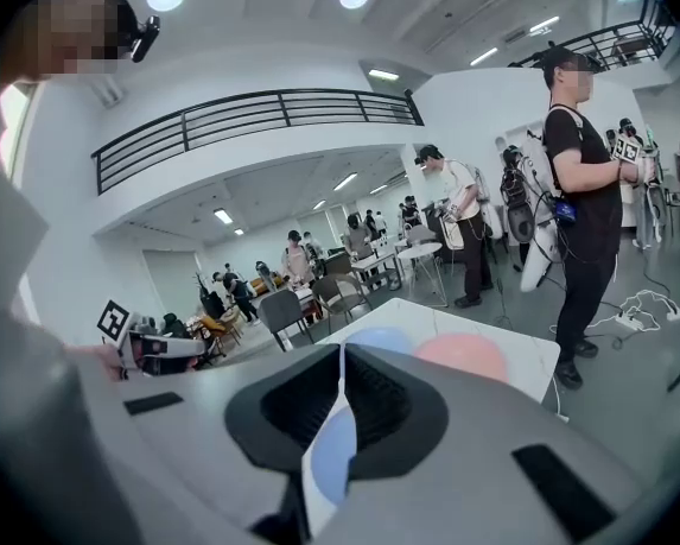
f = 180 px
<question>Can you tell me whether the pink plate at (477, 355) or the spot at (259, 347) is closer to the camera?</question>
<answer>the pink plate at (477, 355)</answer>
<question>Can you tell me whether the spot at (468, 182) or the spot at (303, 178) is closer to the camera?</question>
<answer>the spot at (468, 182)</answer>
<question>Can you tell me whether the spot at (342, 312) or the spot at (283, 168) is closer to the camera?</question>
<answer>the spot at (342, 312)</answer>
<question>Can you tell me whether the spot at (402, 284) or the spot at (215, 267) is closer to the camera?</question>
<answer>the spot at (402, 284)</answer>
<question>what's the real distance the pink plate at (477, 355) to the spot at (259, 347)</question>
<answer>11.0 feet</answer>
